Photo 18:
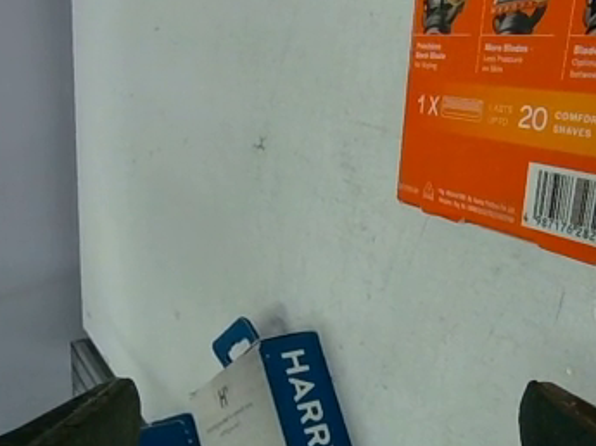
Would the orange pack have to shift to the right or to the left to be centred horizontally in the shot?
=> left
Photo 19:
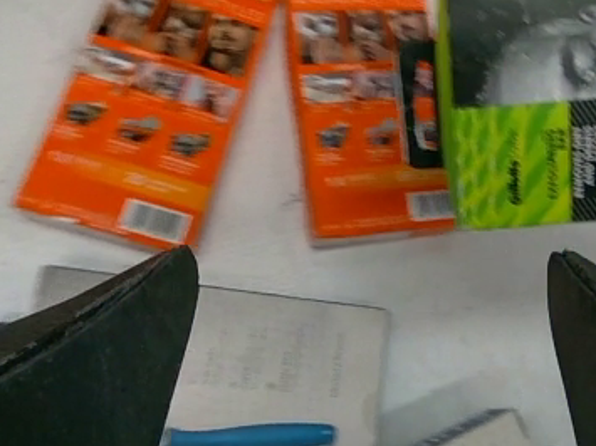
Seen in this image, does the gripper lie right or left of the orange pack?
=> right
